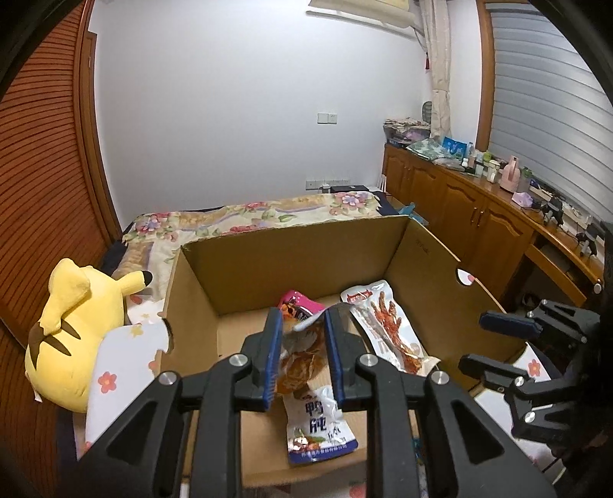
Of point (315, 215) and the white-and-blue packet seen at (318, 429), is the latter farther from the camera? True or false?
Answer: false
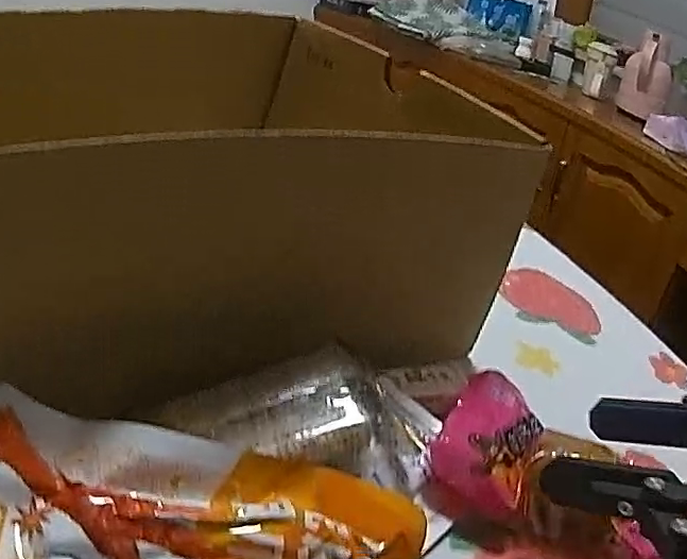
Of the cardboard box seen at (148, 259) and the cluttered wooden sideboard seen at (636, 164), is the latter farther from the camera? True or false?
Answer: true
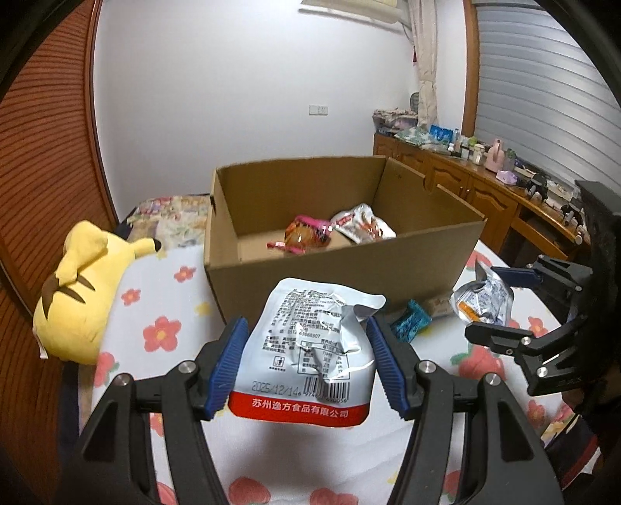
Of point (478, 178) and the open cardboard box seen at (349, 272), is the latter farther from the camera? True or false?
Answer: false
